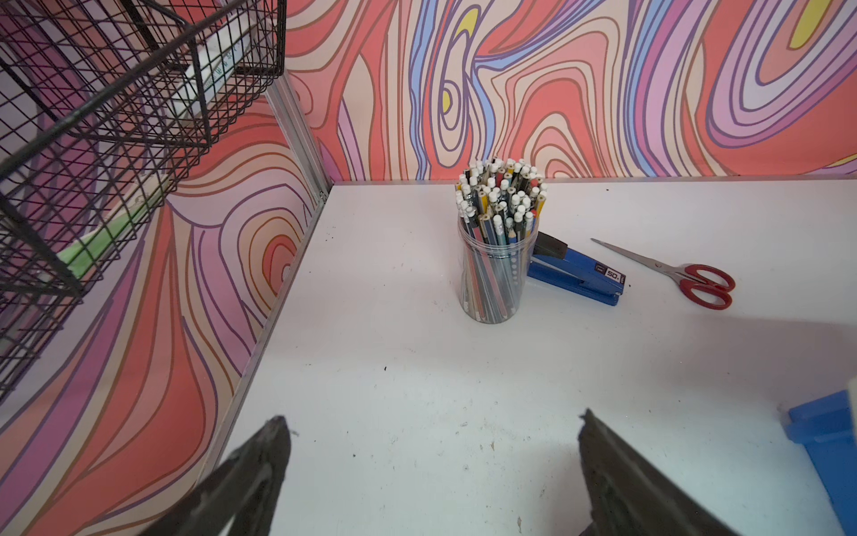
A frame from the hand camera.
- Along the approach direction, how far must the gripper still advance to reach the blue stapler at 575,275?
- Still 29.2cm.
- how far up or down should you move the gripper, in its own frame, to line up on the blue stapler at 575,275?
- Move the gripper 10.9cm down.
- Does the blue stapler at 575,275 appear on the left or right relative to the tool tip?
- For the blue stapler at 575,275, it's right.
